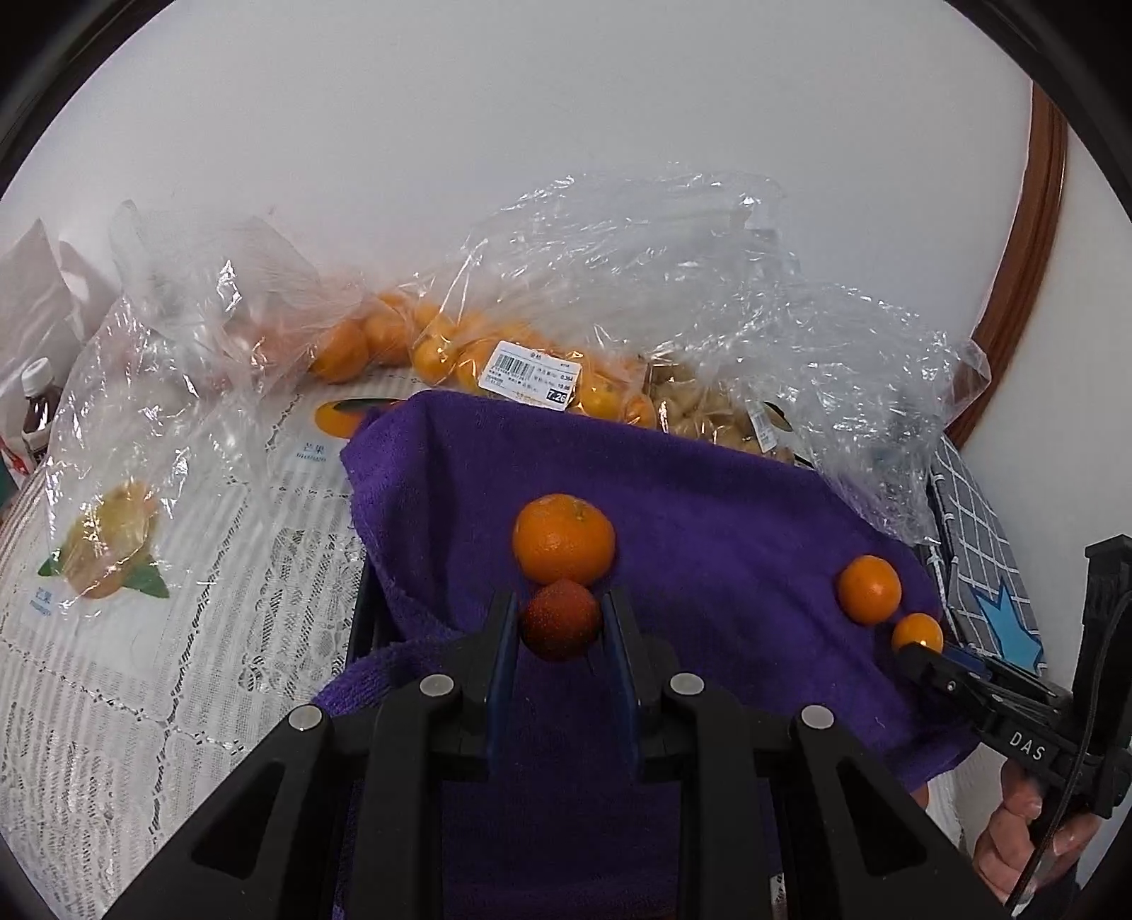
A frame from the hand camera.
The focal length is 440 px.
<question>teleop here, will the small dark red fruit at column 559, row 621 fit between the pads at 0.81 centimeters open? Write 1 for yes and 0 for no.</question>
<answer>0</answer>
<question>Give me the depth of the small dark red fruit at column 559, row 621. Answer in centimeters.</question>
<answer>10.9 centimeters</answer>
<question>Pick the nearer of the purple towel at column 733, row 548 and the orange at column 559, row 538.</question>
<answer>The orange</answer>
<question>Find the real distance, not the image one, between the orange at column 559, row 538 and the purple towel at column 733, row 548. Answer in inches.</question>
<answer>4.8 inches</answer>
